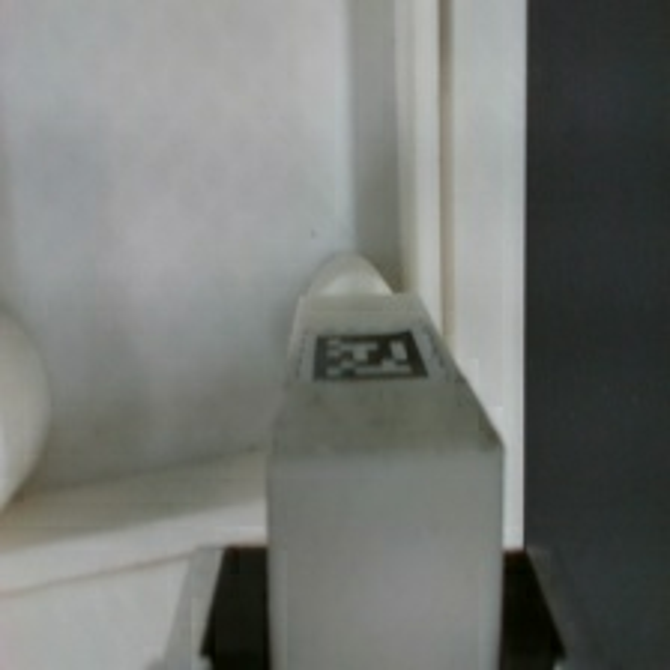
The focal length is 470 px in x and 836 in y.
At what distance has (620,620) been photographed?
7.39 inches

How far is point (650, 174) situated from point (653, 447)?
0.06 m

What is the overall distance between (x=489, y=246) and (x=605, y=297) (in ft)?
0.21

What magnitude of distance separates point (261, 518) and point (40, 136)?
96 millimetres

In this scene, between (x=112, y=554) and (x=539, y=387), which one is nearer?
(x=112, y=554)

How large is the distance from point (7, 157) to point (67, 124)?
0.77 inches

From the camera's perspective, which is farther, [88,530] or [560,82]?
[560,82]

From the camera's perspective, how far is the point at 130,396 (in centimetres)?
15.8

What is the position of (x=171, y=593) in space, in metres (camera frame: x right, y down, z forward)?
(-0.050, 0.044, 0.140)

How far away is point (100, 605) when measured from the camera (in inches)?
5.49

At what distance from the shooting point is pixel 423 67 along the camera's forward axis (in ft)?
0.42

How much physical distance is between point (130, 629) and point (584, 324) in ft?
0.53

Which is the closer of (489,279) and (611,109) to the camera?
(489,279)

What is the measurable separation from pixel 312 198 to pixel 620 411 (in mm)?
123

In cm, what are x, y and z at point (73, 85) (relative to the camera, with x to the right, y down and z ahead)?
(-8.2, -4.3, 14.6)

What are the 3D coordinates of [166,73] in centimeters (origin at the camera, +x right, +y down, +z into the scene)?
(-5.4, -4.5, 14.8)

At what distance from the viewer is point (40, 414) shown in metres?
0.15

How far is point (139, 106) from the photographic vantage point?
14.9 cm

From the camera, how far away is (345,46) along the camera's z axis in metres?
0.15

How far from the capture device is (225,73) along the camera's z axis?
150mm

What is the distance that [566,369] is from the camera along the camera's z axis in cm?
17.3
